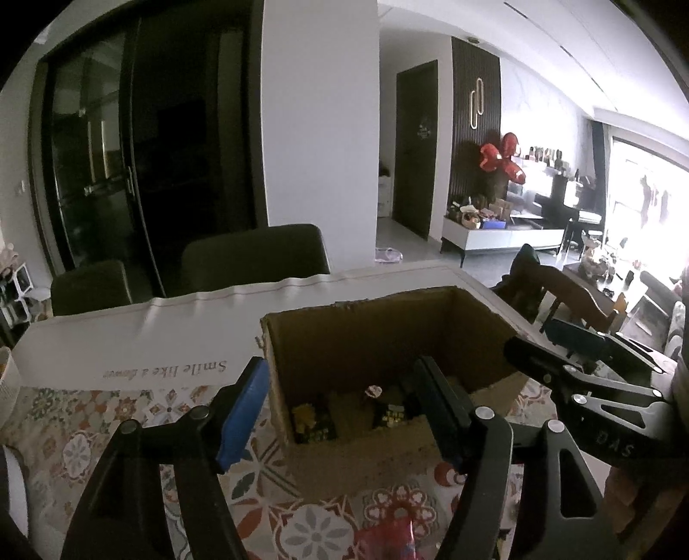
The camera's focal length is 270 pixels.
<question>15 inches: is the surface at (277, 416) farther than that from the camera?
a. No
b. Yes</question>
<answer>a. No</answer>
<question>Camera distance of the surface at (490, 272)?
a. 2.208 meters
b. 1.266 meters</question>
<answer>a. 2.208 meters</answer>
